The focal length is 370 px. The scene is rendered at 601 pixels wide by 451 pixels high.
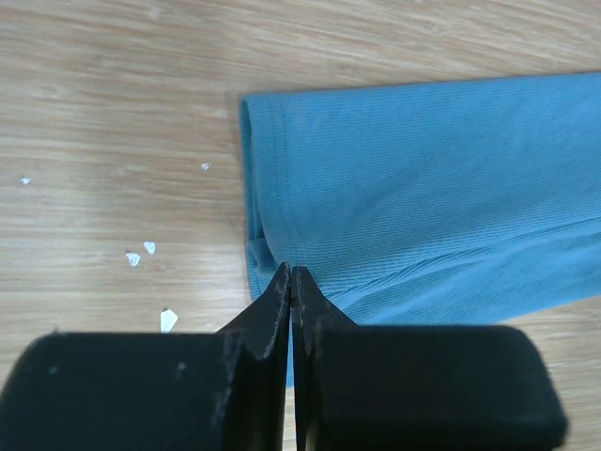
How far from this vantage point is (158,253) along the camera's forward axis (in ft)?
0.637

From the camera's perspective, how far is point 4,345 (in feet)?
0.612

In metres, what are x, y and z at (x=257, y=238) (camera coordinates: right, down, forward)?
(-0.023, 0.006, 0.197)

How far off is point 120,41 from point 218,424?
0.599ft

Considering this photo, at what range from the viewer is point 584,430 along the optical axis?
341 millimetres

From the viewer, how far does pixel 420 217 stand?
8.30 inches

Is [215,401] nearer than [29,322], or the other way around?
[215,401]

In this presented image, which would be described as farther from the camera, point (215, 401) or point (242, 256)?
point (242, 256)

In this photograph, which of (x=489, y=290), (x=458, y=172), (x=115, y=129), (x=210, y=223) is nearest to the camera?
(x=115, y=129)

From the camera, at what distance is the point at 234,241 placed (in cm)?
20.4

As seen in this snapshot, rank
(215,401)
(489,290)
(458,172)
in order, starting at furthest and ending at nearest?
(489,290) > (458,172) > (215,401)

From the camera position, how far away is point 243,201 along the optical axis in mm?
199

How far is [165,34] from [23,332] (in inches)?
6.49

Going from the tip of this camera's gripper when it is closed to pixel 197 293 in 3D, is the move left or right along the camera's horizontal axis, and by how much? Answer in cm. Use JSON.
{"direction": "left", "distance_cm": 5.5}

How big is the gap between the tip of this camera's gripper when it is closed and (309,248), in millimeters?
42

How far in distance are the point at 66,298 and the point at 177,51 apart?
0.445 feet

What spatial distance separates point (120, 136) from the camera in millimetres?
174

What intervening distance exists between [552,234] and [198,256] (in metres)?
0.226

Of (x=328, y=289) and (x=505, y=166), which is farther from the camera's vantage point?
(x=505, y=166)

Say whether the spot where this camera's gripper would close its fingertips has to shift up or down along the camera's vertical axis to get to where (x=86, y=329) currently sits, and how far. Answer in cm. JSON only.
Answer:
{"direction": "down", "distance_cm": 3.6}

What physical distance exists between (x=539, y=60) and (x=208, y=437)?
27.1 centimetres

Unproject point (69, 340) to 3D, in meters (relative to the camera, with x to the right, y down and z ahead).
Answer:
(-0.021, 0.010, 0.033)

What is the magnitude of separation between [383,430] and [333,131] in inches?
7.17

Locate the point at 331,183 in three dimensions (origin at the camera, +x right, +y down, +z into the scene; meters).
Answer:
(0.017, -0.024, 0.202)

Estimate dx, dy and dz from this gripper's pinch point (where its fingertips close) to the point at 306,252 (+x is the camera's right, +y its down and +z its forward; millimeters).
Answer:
(6, -6, 39)

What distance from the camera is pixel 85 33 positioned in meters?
0.160

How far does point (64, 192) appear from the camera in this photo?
0.573ft
